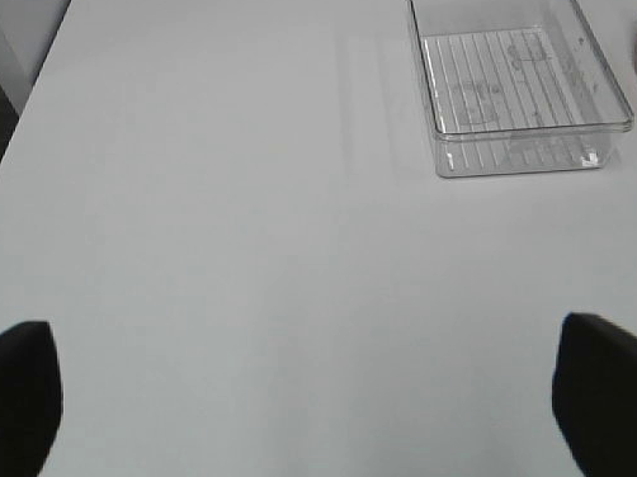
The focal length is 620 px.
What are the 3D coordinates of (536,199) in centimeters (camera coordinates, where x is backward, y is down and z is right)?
(-45.0, -2.8, 15.5)

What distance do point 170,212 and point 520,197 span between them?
0.836ft

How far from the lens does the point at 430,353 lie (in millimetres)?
384

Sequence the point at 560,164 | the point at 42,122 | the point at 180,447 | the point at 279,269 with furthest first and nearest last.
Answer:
the point at 42,122, the point at 560,164, the point at 279,269, the point at 180,447

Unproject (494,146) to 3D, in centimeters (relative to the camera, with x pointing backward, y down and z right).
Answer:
(-44.2, -6.5, 12.4)

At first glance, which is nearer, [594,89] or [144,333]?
[144,333]

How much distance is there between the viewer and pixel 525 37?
21.95 inches

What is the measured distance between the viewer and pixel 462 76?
533 millimetres

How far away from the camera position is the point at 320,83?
1.765 feet

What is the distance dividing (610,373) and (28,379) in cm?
9.7

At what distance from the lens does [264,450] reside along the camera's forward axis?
0.356m

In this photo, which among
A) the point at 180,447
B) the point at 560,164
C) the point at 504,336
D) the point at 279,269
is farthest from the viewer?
the point at 560,164

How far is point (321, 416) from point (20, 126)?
362 millimetres

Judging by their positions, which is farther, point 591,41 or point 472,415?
point 591,41

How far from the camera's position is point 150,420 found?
370 mm

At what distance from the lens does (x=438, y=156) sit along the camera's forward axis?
0.453 meters

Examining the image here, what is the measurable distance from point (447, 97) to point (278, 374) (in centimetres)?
27.6

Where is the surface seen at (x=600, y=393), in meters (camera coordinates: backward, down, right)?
(-0.108, 0.026, 0.047)

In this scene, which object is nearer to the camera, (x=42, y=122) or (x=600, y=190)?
(x=600, y=190)

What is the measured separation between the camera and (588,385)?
0.367ft

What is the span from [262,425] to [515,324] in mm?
165

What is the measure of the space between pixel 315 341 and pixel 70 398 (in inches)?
5.90

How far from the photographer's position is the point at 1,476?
0.101 metres
